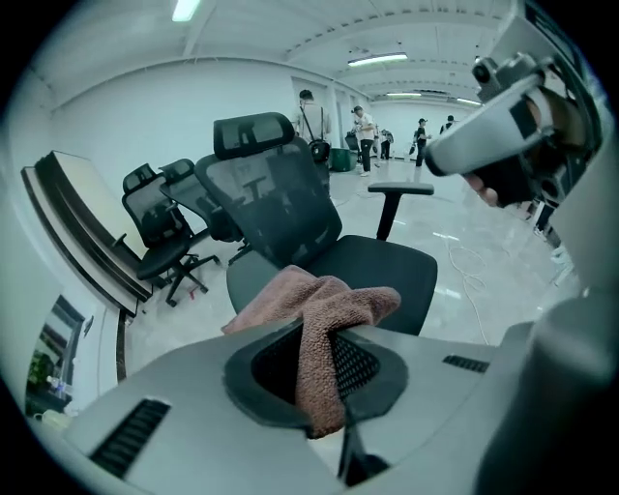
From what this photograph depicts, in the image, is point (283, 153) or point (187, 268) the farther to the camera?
point (187, 268)

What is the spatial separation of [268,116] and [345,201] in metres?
1.849

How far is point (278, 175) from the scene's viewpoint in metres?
0.564

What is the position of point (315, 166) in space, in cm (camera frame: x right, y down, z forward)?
(2.8, -38.9, 65.8)

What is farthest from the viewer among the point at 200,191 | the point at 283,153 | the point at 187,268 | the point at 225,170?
the point at 187,268

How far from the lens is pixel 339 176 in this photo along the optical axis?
344.7cm

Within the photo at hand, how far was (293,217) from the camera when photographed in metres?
0.591

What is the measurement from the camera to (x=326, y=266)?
1.950ft

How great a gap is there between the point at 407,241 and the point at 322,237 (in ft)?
3.606

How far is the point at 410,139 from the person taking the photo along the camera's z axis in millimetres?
3994

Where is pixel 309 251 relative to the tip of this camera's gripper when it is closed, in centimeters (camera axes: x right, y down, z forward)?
(-1.3, -3.0, 53.5)

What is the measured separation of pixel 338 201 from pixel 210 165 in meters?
2.018

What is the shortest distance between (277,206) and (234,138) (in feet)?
1.043

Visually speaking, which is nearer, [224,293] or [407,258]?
[407,258]

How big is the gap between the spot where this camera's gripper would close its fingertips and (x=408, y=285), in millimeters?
447

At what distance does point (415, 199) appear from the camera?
1.998 meters

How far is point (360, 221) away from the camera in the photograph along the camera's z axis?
1689 millimetres

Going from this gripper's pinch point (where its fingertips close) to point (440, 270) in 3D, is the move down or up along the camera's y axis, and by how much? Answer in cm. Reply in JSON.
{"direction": "down", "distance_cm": 14.2}

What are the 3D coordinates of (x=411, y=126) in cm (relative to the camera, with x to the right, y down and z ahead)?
(360.1, -429.2, 367.3)

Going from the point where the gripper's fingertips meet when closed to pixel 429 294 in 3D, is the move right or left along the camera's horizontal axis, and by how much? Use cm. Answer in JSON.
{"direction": "right", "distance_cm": 37.5}

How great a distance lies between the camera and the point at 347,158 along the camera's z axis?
360.3cm

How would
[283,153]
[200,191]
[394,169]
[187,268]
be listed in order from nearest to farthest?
[283,153] → [200,191] → [187,268] → [394,169]

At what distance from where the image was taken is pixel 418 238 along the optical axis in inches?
51.49

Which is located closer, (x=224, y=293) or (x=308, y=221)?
(x=308, y=221)

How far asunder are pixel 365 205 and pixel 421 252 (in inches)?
65.63

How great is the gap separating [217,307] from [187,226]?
0.751m

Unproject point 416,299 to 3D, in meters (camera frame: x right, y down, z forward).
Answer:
(0.327, 0.162, 0.378)
